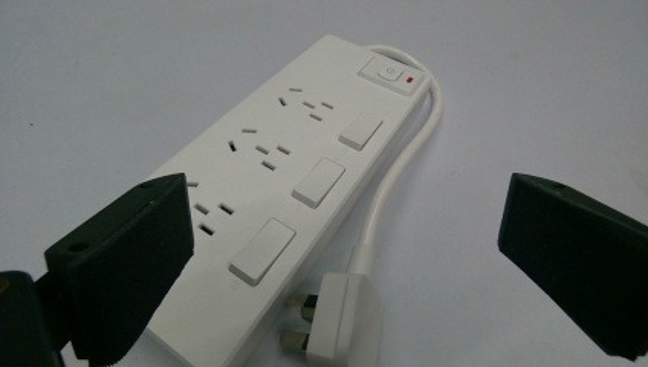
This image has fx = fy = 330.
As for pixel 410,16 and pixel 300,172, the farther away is pixel 410,16.
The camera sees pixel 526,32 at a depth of 0.313 metres.
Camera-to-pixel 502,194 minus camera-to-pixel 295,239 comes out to 0.053 metres.
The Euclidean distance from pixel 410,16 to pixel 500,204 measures 0.213 metres.
